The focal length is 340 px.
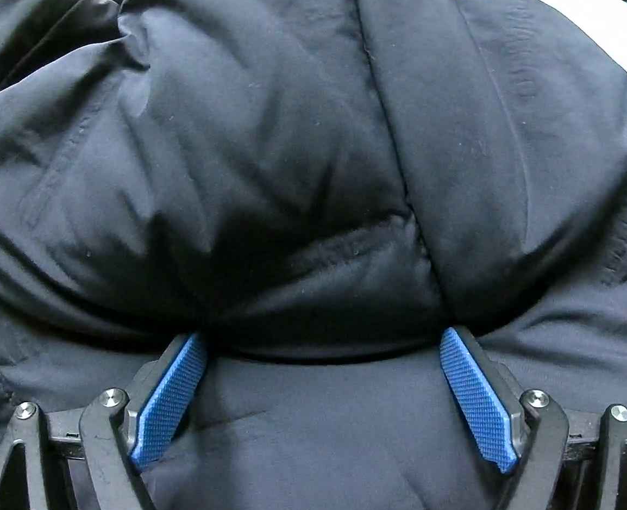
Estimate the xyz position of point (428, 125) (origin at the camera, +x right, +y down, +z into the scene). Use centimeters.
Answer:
(3.3, -3.7, 8.7)

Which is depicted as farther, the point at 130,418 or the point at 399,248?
the point at 399,248

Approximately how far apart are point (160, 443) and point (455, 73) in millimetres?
136

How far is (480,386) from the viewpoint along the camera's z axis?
0.256 ft

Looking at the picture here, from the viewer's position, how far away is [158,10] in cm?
8.7

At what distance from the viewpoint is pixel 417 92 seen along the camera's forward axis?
0.086m

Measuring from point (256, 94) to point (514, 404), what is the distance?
105mm

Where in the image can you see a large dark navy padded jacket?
[297,133]

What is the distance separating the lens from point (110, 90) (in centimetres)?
9.0

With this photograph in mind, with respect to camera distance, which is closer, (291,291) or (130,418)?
(130,418)

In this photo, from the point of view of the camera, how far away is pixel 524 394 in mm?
69

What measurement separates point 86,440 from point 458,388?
0.346 ft

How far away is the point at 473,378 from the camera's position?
8.3 centimetres

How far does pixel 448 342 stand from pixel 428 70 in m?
0.089

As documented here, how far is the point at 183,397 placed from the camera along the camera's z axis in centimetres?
9.2

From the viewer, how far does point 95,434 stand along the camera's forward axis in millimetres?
58

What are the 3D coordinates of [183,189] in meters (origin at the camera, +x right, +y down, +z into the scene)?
(-0.035, -0.017, 0.084)
